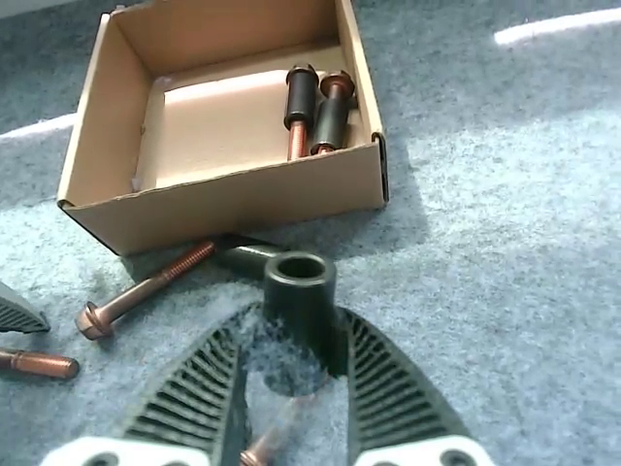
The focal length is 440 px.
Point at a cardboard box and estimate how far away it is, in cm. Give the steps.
Pixel: (243, 199)
Edges: (72, 134), (376, 104)
Apparent span = sqrt((376 - 72)**2 + (134 - 104)**2) = 305 px
Real span ~ 15.2 cm
Depth = focal length * real span / apparent span = 440 * 15.2 / 305 = 21.9 cm
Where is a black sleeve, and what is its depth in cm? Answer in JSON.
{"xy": [301, 296], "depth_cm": 10.2}
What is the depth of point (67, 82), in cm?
33.8
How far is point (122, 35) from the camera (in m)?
0.288
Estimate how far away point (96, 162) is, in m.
0.230
